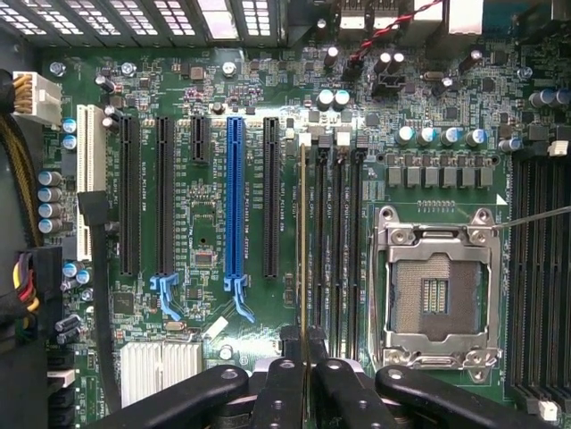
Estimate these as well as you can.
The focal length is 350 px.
**What distance separates the open processor socket from the camera? (Unit: centimeters) Format: JSON**
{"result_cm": 20.3}

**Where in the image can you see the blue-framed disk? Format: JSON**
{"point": null}

